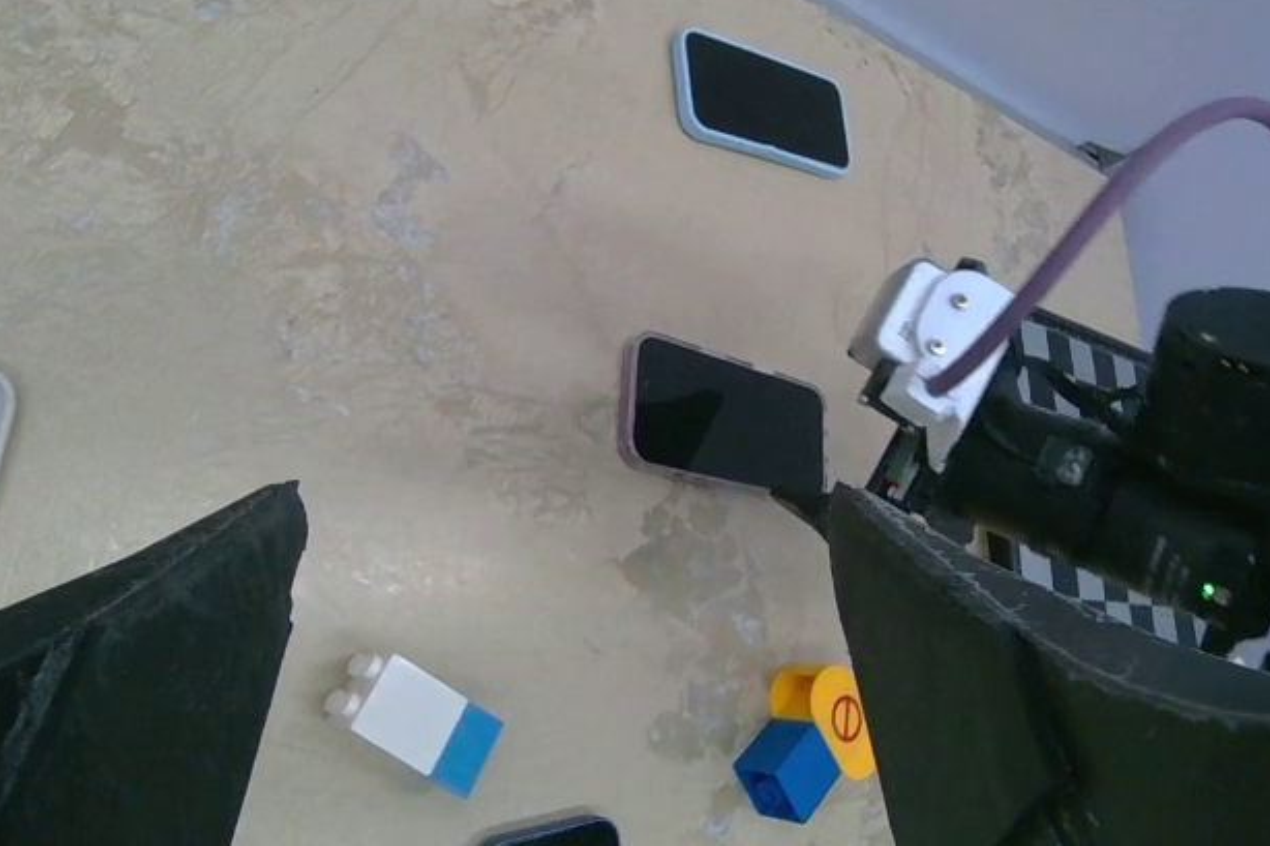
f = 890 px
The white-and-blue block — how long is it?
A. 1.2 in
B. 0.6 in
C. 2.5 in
C
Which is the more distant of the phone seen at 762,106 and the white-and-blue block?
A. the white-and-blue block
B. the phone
B
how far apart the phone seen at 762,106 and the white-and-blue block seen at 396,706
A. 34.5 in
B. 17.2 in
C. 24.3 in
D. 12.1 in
B
